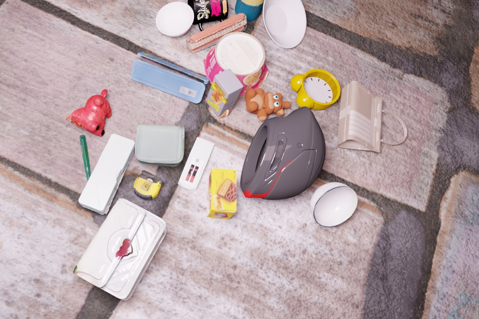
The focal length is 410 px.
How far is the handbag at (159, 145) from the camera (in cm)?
103.7
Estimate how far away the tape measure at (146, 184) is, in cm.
101.4
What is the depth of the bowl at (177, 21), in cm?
117.4
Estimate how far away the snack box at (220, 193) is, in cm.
100.2
